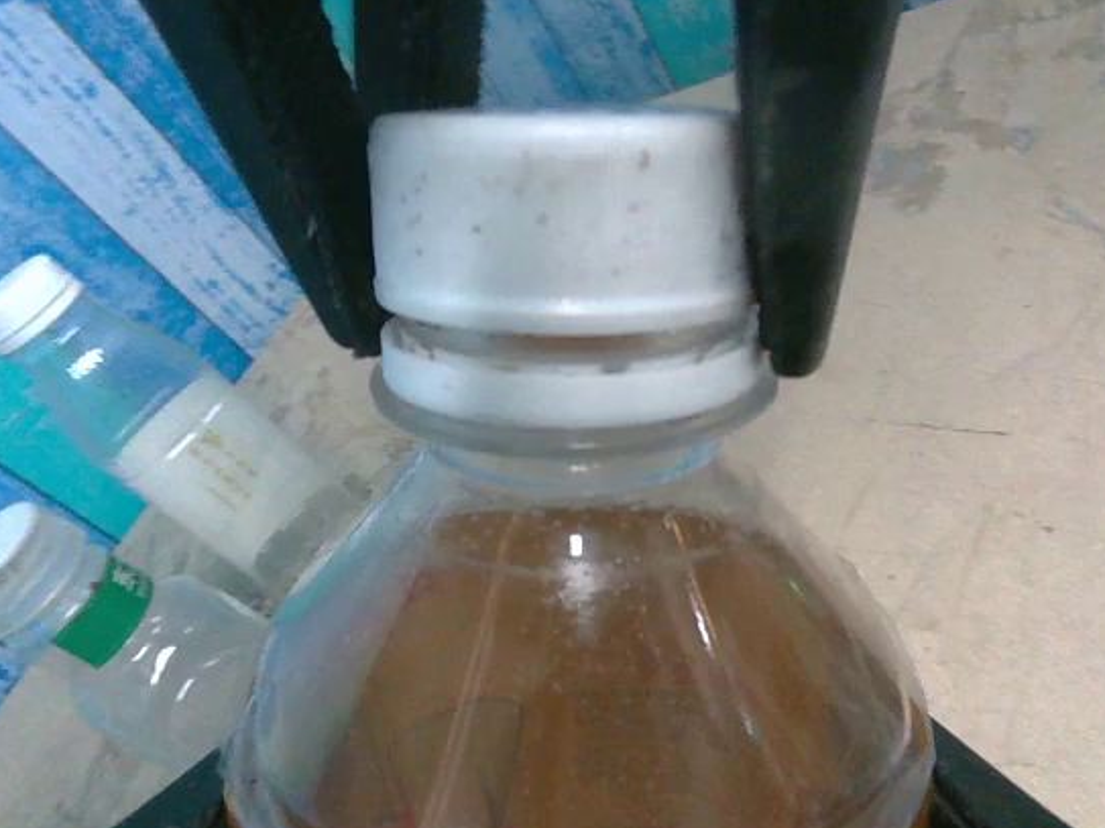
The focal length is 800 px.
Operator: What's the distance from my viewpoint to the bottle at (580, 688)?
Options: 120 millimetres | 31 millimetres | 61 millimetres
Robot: 61 millimetres
